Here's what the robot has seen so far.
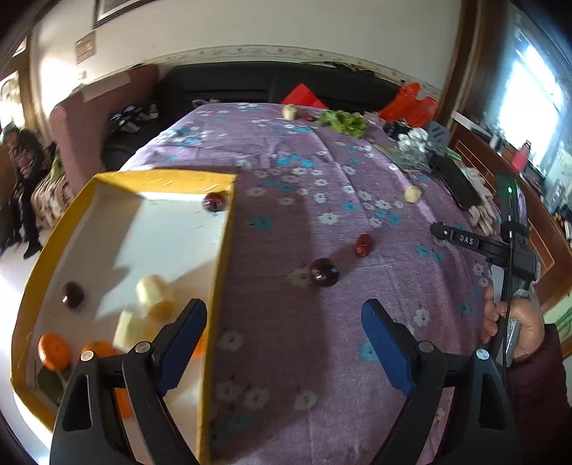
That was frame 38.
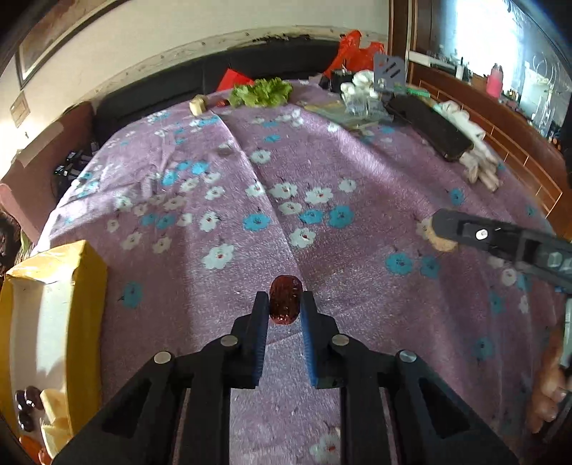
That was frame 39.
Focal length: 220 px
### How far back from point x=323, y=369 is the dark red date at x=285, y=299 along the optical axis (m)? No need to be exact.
0.06 m.

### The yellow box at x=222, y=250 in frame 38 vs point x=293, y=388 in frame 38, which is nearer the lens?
Point x=293, y=388 in frame 38.

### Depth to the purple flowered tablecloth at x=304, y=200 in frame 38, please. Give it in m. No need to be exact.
0.30 m.

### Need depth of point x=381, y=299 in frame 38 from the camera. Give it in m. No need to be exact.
0.21 m.

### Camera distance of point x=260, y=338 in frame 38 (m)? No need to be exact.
0.17 m.

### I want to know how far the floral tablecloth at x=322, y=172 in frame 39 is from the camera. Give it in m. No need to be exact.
0.22 m.

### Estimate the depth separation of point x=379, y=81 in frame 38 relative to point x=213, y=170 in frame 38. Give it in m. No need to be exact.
0.80 m.

